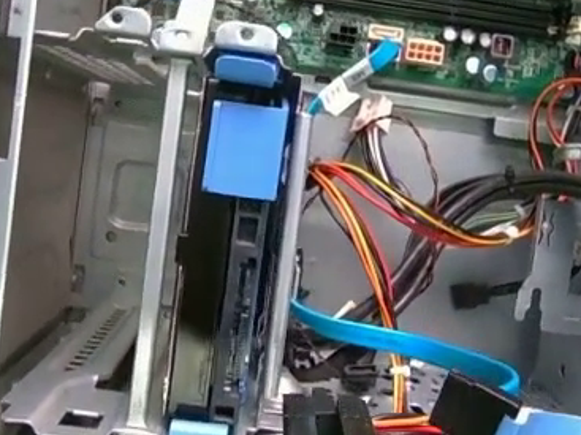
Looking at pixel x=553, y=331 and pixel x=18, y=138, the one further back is pixel x=553, y=331.
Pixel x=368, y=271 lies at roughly 26.8 cm from the camera.
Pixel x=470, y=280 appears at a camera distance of 34.3 cm.
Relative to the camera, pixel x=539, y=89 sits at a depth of 31.8 cm.
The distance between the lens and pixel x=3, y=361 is 21.8 cm.
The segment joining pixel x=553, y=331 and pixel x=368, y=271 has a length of 9.4 cm.
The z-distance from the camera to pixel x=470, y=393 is 13.8 cm.
